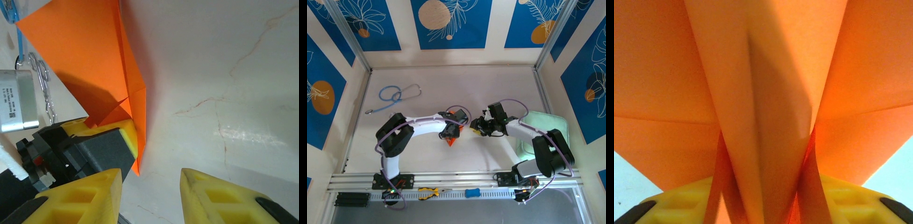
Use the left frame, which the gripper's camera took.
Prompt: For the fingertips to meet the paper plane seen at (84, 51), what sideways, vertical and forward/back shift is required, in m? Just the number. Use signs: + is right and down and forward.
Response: [-0.056, -0.049, 0.091]

